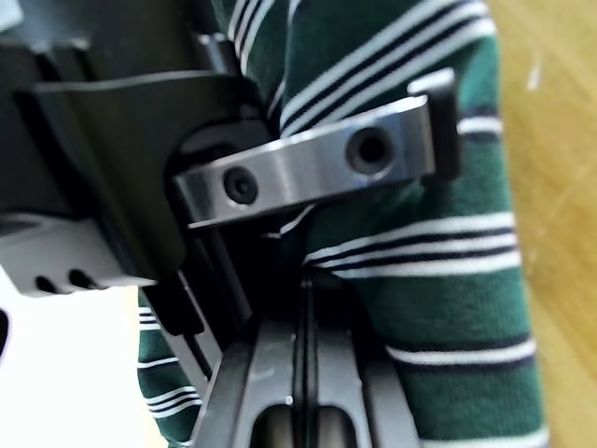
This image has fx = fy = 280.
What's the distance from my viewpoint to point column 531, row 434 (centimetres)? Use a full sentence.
Point column 531, row 434 is at a depth of 6.3 cm.
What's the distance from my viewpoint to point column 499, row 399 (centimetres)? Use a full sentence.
Point column 499, row 399 is at a depth of 6.4 cm.
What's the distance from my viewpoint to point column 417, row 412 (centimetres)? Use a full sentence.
Point column 417, row 412 is at a depth of 7.1 cm.
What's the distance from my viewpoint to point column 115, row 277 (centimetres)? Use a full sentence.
Point column 115, row 277 is at a depth of 6.0 cm.
